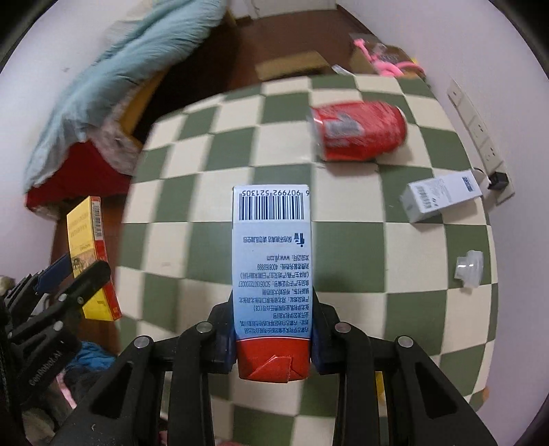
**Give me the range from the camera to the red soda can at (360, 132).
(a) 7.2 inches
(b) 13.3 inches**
a

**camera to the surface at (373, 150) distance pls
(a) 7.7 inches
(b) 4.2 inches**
a

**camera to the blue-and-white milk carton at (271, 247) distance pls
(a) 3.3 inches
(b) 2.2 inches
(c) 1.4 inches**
a

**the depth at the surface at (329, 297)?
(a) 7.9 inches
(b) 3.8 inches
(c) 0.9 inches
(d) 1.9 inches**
a

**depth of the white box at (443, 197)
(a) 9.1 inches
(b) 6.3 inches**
b

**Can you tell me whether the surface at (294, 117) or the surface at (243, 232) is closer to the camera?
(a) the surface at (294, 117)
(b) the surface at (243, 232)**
b

